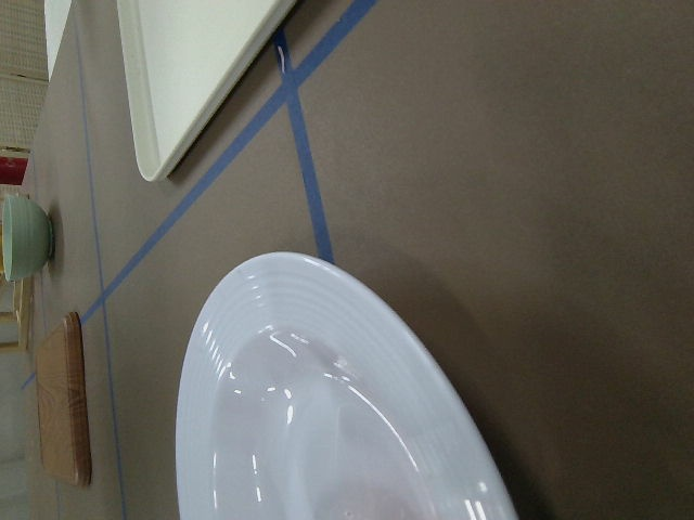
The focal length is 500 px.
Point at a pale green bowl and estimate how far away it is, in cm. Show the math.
Location: (27, 230)
Opposite edges: (27, 198), (27, 275)
Size in pixels = 275 - 198 = 77 px
Physical size ~ 11.6 cm
Depth = focal length * physical size / size in pixels = 500 * 11.6 / 77 = 75.3 cm
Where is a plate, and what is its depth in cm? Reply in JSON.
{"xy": [317, 412], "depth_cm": 20.5}
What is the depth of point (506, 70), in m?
0.153
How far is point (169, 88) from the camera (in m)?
0.370
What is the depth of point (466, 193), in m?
0.166
